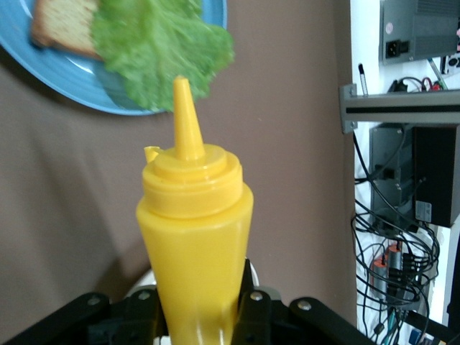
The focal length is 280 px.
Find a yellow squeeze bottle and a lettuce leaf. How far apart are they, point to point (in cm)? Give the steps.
Yellow squeeze bottle: pixel (194, 213), depth ~ 9.2 cm
Lettuce leaf: pixel (151, 41), depth ~ 21.6 cm
Gap across the image ~ 12.7 cm
Depth gap = 21.6 - 9.2 = 12.4 cm
Total distance = sqrt(gap across the image**2 + depth gap**2) = sqrt(12.7**2 + 12.4**2) = 17.7 cm
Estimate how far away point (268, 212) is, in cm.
40.1
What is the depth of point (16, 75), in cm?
20.5
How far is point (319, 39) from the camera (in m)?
0.416
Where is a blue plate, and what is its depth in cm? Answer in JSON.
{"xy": [80, 78], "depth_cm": 22.4}
